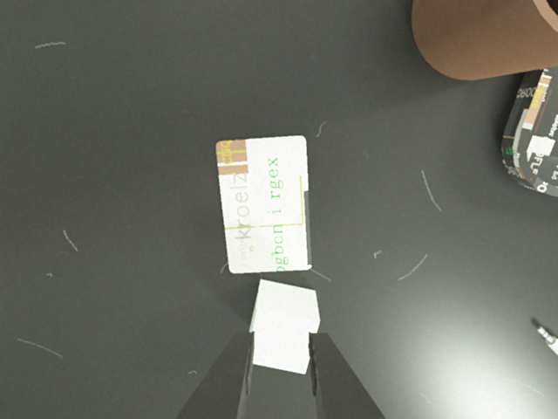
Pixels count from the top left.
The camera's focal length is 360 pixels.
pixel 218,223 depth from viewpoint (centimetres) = 23.1
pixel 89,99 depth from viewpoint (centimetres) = 21.2
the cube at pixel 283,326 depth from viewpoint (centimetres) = 20.7
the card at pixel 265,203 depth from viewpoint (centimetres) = 22.6
